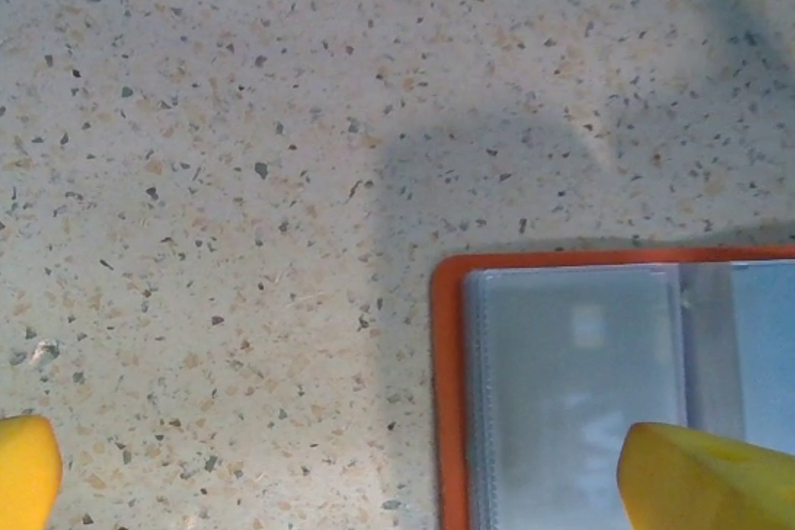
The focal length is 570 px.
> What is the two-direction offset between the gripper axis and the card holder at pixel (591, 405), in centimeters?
To center the card holder at pixel (591, 405) on the tool axis, the gripper moves 6.6 centimeters to the right and 3.0 centimeters down.
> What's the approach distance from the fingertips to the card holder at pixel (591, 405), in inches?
The card holder at pixel (591, 405) is 1.7 inches ahead.
